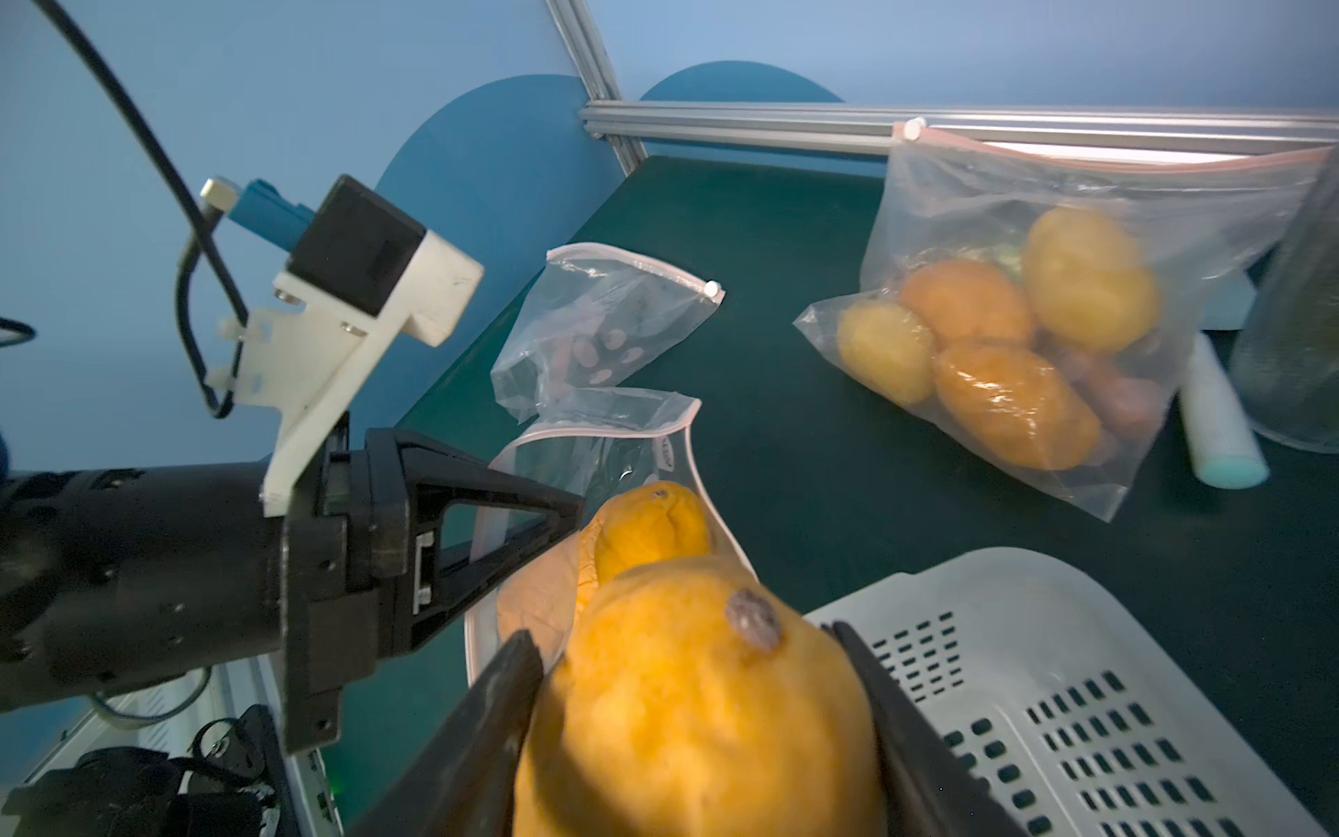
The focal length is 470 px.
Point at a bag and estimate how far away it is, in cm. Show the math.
Position in the image: (611, 306)
Edges: (492, 381), (664, 262)
Size in pixels = sqrt((664 - 492)^2 + (381 - 262)^2) = 209 px
Physical size ≈ 22.0 cm
Distance from the camera = focal length * physical size / size in pixels = 470 * 22.0 / 209 = 49.5 cm
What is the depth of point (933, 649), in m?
0.228
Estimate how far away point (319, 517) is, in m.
0.132
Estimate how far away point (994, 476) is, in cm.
31.6
